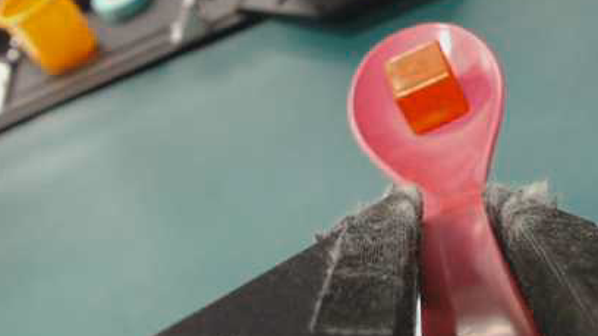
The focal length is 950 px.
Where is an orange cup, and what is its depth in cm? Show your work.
Pixel: (46, 19)
Opposite edges: (17, 42), (79, 8)
Span in pixels = sqrt((79 - 17)^2 + (42 - 8)^2) = 71 px
Physical span ≈ 5.4 cm
Depth = focal length * physical span / span in pixels = 950 * 5.4 / 71 = 72.3 cm
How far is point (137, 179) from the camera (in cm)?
63.1
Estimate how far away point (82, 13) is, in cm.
84.0
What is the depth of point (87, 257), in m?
0.591
